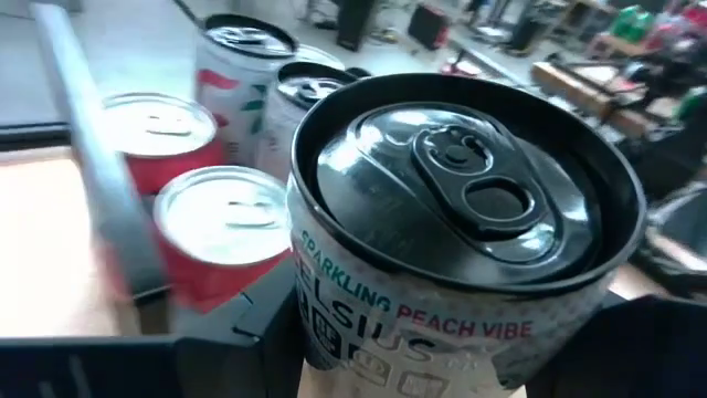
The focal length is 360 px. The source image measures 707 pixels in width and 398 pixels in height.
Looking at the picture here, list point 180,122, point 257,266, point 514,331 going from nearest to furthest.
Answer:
point 514,331, point 257,266, point 180,122

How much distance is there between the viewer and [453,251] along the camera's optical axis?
0.211 feet

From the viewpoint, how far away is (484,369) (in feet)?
0.203

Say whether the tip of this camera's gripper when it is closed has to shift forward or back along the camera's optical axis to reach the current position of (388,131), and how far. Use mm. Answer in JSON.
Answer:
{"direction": "back", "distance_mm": 27}

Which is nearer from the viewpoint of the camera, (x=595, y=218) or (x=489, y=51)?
(x=595, y=218)

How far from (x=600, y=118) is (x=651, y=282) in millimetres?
1052

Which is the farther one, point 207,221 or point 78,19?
point 78,19

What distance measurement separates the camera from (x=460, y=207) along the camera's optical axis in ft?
0.219

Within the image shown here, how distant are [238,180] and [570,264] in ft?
0.441

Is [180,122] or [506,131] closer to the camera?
[506,131]

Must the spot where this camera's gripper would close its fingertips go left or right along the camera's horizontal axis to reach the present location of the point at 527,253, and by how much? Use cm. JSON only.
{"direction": "right", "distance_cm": 2.1}

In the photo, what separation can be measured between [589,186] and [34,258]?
35.5cm

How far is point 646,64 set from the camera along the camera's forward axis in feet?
4.113

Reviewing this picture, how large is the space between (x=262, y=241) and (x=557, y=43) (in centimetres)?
574.9

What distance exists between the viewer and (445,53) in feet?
13.798

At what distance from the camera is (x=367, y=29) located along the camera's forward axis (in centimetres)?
336.8

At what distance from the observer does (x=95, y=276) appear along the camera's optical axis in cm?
27.4

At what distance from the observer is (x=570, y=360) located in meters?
0.062

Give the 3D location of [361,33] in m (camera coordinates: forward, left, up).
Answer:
(3.339, -0.056, 1.573)

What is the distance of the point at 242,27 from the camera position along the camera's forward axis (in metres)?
0.212

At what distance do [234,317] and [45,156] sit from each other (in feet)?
1.298

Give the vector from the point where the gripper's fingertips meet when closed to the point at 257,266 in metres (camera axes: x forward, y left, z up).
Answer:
(0.023, 0.046, -0.005)

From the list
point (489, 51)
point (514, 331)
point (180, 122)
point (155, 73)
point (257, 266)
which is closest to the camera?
point (514, 331)

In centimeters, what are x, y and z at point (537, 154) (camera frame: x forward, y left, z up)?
(8.2, -4.2, 1.1)

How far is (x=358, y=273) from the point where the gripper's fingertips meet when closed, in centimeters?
5.4

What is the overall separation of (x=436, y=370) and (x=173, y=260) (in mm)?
103

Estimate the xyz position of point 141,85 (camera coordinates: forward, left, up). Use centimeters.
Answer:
(196.4, 118.3, 64.3)
